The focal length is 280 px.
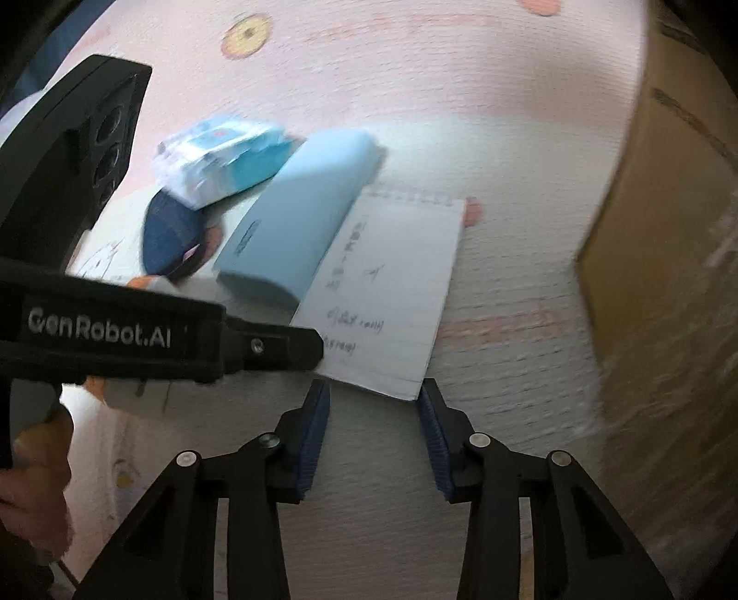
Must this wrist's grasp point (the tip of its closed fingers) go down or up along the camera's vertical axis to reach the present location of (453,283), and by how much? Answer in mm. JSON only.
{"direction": "up", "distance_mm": 51}

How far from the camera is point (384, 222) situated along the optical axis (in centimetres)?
17.3

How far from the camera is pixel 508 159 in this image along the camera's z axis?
20.7 centimetres

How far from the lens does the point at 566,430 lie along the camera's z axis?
0.341ft

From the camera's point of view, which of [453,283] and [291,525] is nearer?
[291,525]

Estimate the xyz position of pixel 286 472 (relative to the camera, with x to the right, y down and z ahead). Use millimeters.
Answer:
(-23, 45, 67)

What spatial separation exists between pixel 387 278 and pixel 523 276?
0.080 metres

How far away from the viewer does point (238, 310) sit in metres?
0.166

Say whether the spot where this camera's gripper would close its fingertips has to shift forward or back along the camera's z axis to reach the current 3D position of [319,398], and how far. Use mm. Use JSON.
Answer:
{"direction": "back", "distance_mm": 24}

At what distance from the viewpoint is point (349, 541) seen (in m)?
0.095

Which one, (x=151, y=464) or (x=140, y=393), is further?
(x=140, y=393)

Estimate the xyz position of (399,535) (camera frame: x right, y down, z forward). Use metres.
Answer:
(0.012, 0.098, 0.095)

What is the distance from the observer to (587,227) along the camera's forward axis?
159 millimetres

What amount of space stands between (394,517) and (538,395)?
0.087 metres

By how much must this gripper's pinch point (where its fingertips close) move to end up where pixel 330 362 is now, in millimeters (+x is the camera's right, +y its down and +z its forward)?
(-20, -12, 1)

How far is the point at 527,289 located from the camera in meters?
0.145

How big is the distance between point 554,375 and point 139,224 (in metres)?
0.429

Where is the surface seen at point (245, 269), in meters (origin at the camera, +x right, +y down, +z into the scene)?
(-0.069, -0.022, 0.144)

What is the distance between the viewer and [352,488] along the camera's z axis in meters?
0.109

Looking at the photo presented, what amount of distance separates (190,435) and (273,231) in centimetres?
13.0

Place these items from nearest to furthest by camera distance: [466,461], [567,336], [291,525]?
[466,461], [291,525], [567,336]

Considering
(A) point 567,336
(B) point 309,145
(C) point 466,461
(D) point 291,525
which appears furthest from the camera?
(B) point 309,145

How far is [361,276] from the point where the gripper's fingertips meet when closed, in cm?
6.0

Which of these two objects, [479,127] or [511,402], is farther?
[479,127]

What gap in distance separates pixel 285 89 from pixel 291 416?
1.254ft

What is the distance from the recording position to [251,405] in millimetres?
134

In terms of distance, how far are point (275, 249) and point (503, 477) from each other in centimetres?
14.9
